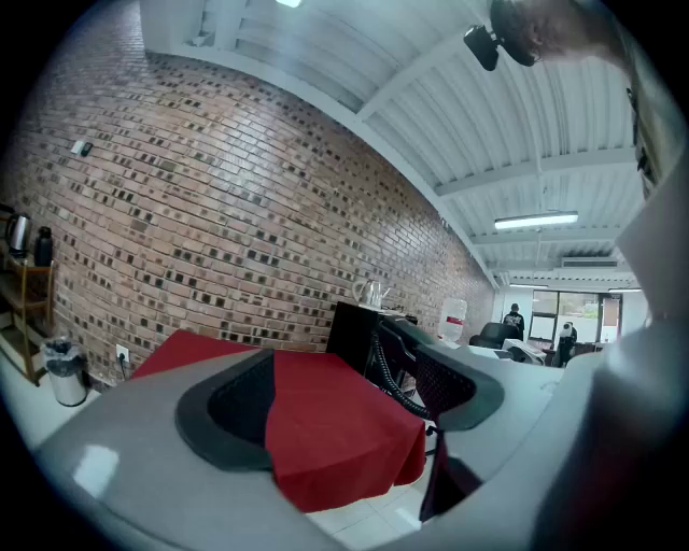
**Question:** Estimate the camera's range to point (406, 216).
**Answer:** 1.61 metres

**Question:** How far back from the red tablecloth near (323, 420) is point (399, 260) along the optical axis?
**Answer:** 1.20 metres

